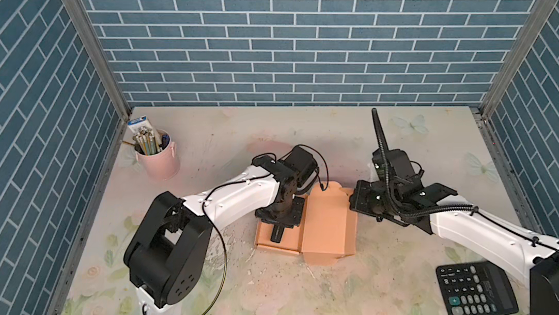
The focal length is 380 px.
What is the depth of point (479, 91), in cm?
122.6
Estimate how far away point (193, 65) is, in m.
1.140
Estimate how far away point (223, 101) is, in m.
1.251
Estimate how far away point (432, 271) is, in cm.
90.0
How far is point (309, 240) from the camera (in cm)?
90.4
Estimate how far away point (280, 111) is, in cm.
123.9
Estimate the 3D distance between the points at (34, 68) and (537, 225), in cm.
131.0
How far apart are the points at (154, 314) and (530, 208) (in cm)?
101.1
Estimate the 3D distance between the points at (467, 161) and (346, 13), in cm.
55.5
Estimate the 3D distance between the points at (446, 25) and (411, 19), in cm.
10.5
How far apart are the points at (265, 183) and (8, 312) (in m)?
0.597
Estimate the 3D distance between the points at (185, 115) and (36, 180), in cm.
47.5
